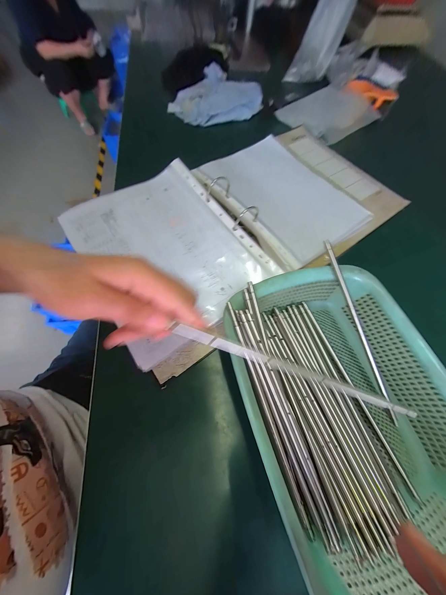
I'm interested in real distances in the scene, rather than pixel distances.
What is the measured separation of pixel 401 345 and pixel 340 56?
884 millimetres

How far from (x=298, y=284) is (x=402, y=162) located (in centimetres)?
81.7

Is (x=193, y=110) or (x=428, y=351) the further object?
(x=193, y=110)

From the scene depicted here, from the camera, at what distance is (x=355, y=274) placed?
26.9 cm

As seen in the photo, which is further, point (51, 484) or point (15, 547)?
point (51, 484)

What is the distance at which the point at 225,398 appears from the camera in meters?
0.261

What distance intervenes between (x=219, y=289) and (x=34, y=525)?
0.282m

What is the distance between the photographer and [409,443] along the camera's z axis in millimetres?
247

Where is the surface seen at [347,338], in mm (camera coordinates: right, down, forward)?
(190, 63, 305)

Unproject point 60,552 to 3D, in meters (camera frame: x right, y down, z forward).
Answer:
(-0.138, 0.217, 0.169)

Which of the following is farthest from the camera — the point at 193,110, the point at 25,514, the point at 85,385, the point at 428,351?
the point at 193,110

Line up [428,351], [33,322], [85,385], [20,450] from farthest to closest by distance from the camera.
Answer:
[33,322] → [85,385] → [428,351] → [20,450]

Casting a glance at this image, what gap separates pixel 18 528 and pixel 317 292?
0.386 m

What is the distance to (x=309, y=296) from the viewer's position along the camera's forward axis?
305 mm

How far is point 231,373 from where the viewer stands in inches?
10.48

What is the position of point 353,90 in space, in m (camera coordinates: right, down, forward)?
(0.360, -0.572, 0.548)

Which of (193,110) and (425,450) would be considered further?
(193,110)

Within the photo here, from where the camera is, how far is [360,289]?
27.3 centimetres

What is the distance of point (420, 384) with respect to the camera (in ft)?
0.778

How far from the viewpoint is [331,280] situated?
27.7cm

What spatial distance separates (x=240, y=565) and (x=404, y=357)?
300 millimetres

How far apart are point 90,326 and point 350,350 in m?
0.506

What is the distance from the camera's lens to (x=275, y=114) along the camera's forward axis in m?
0.540
